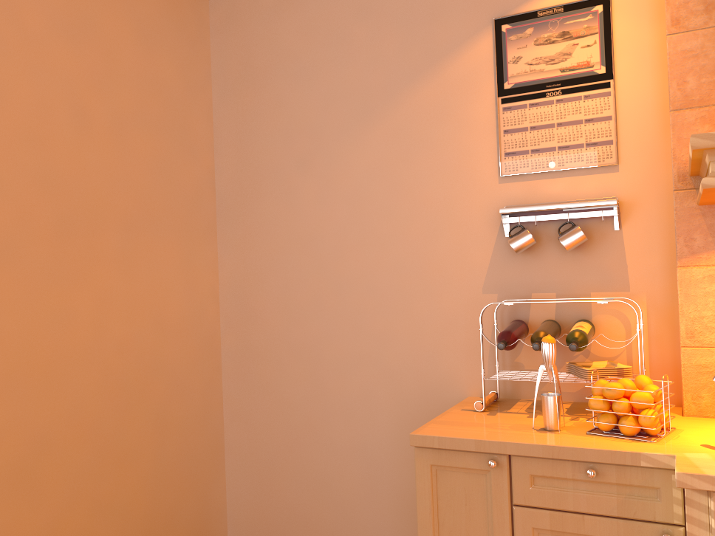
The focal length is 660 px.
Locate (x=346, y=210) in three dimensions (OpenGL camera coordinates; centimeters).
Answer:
(-5, 24, -279)

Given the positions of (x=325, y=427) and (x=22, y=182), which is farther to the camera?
(x=325, y=427)

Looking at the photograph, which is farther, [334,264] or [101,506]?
[334,264]

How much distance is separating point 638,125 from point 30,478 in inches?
93.9

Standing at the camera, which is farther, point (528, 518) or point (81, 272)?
point (81, 272)

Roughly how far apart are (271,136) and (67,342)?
49.1 inches

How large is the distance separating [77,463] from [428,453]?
4.17 ft

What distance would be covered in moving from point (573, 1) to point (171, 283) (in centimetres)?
194

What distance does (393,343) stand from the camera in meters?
2.70

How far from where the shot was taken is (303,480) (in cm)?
290

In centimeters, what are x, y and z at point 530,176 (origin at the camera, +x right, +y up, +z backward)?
(65, 34, -245)

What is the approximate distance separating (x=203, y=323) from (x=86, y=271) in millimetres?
688

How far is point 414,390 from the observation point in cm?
266

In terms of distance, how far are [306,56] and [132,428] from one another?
1.72 m

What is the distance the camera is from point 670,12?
2099 millimetres

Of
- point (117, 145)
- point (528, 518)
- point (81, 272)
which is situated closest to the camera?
point (528, 518)

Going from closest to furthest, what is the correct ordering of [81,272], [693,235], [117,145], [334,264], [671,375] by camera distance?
[693,235]
[671,375]
[81,272]
[117,145]
[334,264]

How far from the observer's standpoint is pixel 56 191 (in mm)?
2306

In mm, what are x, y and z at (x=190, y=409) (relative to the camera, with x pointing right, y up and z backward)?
(-735, -624, -2888)

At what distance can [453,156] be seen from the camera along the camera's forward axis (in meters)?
2.58

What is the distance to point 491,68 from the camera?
251 cm

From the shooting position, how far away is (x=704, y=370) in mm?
2063

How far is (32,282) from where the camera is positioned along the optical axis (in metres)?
2.21
